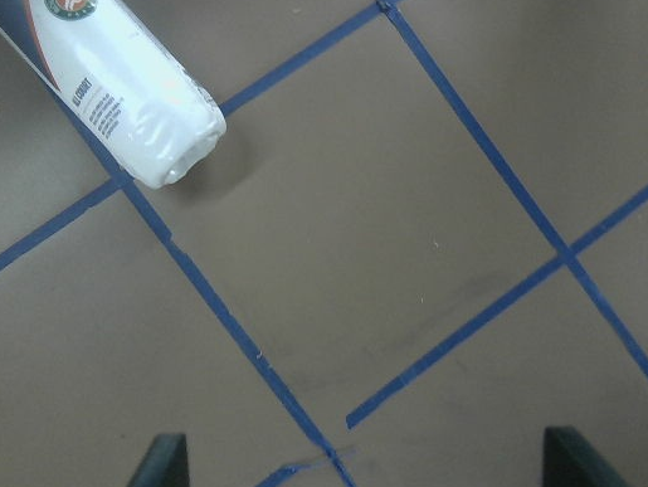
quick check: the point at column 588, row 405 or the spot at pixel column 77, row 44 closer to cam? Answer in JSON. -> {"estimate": "spot at pixel column 77, row 44"}
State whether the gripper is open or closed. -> It's open.
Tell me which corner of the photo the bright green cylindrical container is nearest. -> The cylindrical container is mostly white rather than bright green, and it is nearest the top left corner.
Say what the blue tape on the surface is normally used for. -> Tape like this is normally used for marking out lines or areas on a surface.
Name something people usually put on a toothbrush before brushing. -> Toothpaste.
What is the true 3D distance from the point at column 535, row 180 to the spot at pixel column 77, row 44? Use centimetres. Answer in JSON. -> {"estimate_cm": 34.1}
